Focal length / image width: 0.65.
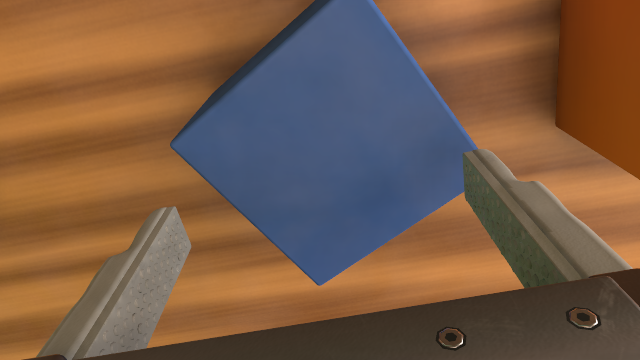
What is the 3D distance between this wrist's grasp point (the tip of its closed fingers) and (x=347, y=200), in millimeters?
27

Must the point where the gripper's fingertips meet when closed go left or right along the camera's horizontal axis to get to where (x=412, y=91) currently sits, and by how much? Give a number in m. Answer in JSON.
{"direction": "right", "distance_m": 0.037}

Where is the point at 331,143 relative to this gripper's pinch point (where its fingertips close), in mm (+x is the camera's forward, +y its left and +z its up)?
(12, -5, 24)

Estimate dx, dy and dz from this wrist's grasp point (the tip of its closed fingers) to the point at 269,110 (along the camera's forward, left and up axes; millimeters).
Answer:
(5, 20, 36)

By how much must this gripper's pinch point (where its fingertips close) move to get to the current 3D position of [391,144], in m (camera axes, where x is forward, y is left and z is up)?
(0.012, -0.030, 0.023)

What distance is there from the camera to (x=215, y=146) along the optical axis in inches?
6.94

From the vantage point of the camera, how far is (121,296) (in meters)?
0.119

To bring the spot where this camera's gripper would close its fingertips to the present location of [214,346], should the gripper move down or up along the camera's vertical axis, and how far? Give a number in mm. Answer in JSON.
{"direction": "down", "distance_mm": 22}

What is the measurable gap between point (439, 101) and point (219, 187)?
0.100m

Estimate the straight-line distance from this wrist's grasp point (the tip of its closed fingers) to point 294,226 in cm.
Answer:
3.4

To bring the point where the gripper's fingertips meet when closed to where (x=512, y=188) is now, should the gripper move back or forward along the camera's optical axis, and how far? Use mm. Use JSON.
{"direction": "back", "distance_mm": 39}

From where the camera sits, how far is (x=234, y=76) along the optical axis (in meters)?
0.216

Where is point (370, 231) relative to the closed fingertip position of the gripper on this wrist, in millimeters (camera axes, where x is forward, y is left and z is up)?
(31, -24, -16)

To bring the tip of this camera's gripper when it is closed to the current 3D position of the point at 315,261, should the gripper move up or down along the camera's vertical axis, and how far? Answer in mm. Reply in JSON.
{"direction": "down", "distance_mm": 31}

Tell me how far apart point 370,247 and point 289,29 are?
107mm

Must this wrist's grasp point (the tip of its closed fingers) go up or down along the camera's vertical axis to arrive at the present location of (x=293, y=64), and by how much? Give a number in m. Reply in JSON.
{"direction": "up", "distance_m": 0.053}

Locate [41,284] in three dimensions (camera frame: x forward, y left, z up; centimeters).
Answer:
(31.3, 20.8, -7.8)

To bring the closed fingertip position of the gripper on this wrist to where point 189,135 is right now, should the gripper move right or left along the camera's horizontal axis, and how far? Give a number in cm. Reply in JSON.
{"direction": "left", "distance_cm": 5.4}

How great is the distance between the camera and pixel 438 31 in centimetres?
23.7

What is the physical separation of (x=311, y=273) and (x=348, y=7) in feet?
0.400
